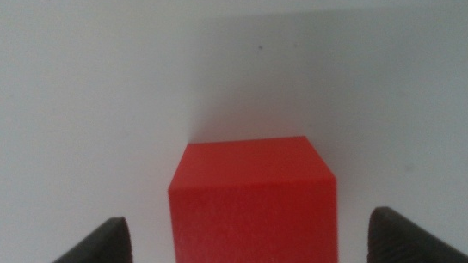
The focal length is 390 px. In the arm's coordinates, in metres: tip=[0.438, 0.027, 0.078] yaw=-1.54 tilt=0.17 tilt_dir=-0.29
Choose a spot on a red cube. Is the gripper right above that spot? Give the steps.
Red cube: pixel (253, 213)
Spot straight below the gripper: (253, 244)
Error right in the image ≈ 0.000 m
Error up in the image ≈ 0.013 m
Image right, in the arm's axes = (cos(yaw), sin(yaw)) = (cos(-1.54), sin(-1.54)) = (0.031, -1.000)
Image up, in the arm's axes = (-sin(yaw), cos(yaw)) = (1.000, 0.031)
Move = error right * image right + error up * image up = 0.000 * (0.031, -1.000) + 0.013 * (1.000, 0.031) = (0.013, 0.000) m
Target = tip + move = (0.438, 0.027) + (0.013, 0.000) = (0.451, 0.027) m
Length of the move = sqrt(0.013^2 + 0.000^2) = 0.013 m
Lined up (within 0.02 m)? 0.013 < 0.02, so yes
